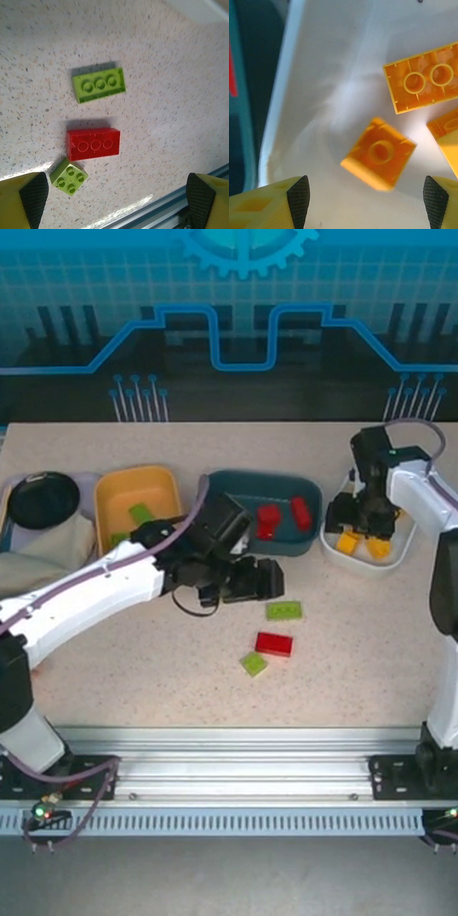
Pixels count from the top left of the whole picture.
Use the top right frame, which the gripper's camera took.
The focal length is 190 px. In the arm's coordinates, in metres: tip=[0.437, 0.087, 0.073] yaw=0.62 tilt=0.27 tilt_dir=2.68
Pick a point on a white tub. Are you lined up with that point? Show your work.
White tub: pixel (320, 71)
Going straight down, the gripper lands at: (369, 171)
Error right in the picture ≈ -0.041 m
Error up in the picture ≈ 0.056 m
Picture right, in the arm's axes = (cos(yaw), sin(yaw)) = (cos(0.62), sin(0.62)) = (0.814, 0.581)
Picture up, in the arm's axes = (-sin(yaw), cos(yaw)) = (-0.581, 0.814)
Move = error right × picture right + error up × picture up = -0.041 × (0.814, 0.581) + 0.056 × (-0.581, 0.814) = (-0.066, 0.022) m
Target = tip + move = (0.437, 0.087) + (-0.066, 0.022) = (0.371, 0.109) m
Distance to move = √((-0.066)² + 0.022²) = 0.070 m
Lined up (within 0.02 m)? 0.070 ≥ 0.02, so no
